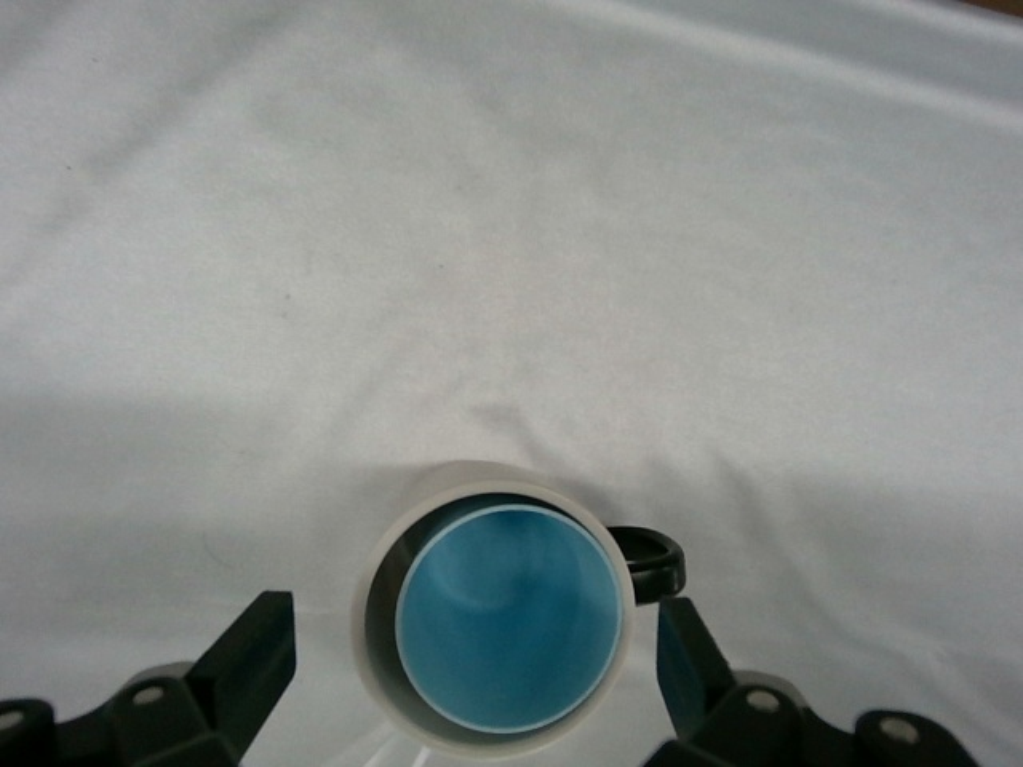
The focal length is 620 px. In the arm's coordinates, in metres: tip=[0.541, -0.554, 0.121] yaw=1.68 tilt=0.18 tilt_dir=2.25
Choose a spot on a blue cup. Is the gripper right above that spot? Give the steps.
Blue cup: at (509, 619)
Where the gripper would land: (457, 535)
Offset right in the image ≈ 0.020 m
Offset up in the image ≈ -0.034 m
Image right, in the arm's axes = (cos(yaw), sin(yaw)) = (cos(1.68), sin(1.68)) = (-0.109, 0.994)
Image up, in the arm's axes = (-sin(yaw), cos(yaw)) = (-0.994, -0.109)
Move = offset right · image right + offset up · image up = 0.020 · (-0.109, 0.994) + (-0.034) · (-0.994, -0.109) = (0.032, 0.024) m
New position = tip + move = (0.541, -0.554) + (0.032, 0.024) = (0.573, -0.530) m
Distance to move = √(0.032² + 0.024²) = 0.040 m
Lined up (within 0.02 m)? 0.040 ≥ 0.02, so no
